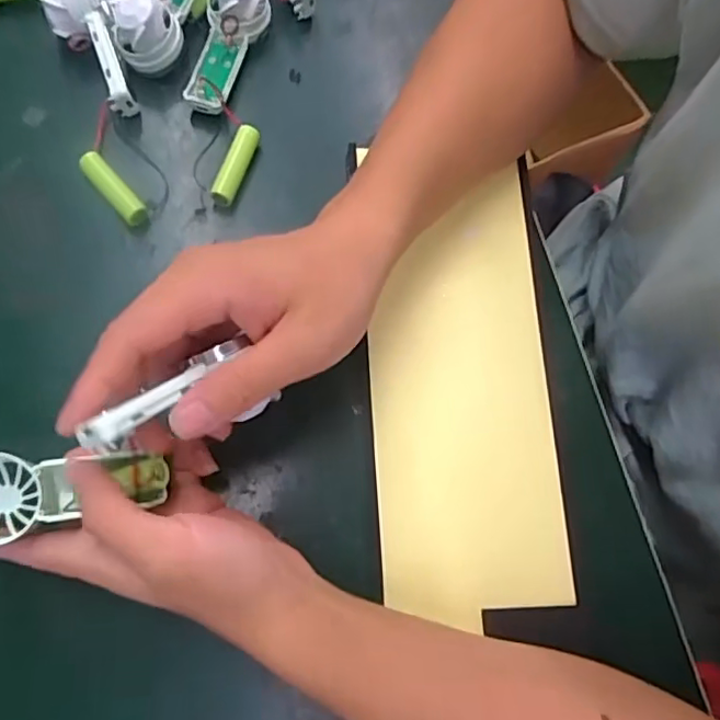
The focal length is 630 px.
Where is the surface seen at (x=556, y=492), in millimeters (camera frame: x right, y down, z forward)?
(113, 78, 371)

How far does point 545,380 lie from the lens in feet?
1.277

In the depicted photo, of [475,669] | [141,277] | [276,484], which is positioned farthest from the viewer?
[141,277]

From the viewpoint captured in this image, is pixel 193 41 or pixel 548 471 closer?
pixel 548 471

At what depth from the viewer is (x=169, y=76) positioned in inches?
16.01

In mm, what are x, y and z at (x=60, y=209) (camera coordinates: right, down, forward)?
(-179, -89, 368)

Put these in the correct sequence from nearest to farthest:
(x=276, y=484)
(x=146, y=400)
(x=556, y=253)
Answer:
(x=146, y=400), (x=276, y=484), (x=556, y=253)

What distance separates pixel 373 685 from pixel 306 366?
13.8 cm

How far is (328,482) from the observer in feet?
1.104

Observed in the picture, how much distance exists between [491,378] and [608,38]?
188mm

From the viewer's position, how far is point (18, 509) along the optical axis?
285 mm

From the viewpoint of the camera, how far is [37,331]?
35.1 centimetres

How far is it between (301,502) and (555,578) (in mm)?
145

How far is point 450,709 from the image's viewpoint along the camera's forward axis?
259 millimetres

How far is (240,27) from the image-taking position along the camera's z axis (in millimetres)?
402

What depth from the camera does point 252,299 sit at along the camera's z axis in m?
0.256

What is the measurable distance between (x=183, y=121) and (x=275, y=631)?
31.2cm

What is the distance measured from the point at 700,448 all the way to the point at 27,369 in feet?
1.246

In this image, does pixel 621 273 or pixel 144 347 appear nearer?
pixel 144 347

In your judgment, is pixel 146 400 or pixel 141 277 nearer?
pixel 146 400

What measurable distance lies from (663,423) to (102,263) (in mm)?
347

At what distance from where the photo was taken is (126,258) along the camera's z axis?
0.368m

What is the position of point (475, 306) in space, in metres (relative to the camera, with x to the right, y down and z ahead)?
(0.069, -0.032, 0.392)
